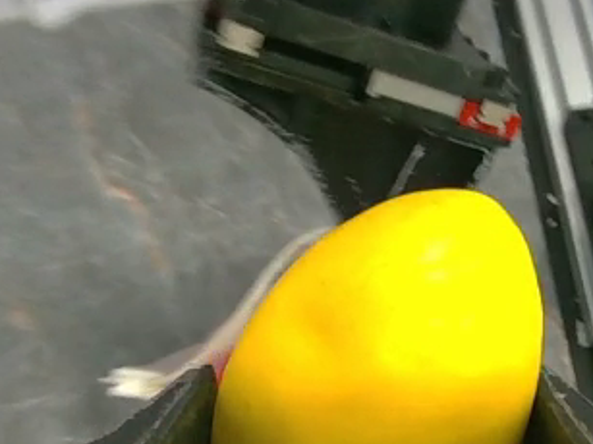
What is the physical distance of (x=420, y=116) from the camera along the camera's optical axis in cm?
23.3

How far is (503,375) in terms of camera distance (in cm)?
11.6

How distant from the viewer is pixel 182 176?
576mm

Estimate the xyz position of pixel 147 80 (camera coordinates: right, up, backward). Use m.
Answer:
(-0.115, 0.110, -0.621)

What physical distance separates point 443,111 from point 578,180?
33.3cm

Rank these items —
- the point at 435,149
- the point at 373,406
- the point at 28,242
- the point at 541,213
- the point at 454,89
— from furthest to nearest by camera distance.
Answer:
1. the point at 28,242
2. the point at 541,213
3. the point at 435,149
4. the point at 454,89
5. the point at 373,406

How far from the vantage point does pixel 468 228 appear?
0.406 feet

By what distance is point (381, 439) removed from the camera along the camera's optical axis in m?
0.113

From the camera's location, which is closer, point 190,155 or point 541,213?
point 541,213

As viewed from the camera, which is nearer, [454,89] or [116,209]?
[454,89]

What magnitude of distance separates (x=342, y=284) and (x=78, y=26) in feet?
1.930

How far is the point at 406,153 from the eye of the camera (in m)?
0.254

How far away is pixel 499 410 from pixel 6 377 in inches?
18.53

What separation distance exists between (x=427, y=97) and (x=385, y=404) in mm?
136

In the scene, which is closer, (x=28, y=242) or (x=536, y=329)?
(x=536, y=329)

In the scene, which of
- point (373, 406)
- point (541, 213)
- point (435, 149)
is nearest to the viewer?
point (373, 406)

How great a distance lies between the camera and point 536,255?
20.21 inches

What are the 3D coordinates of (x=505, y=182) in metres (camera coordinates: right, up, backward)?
(0.151, 0.029, -0.541)

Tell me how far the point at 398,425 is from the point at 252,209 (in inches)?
17.63

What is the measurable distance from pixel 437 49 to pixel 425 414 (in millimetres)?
139

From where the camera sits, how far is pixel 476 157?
0.822ft

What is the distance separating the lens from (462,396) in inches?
4.43

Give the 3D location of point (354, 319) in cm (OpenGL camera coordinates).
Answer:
(0.9, -1.5, -11.7)
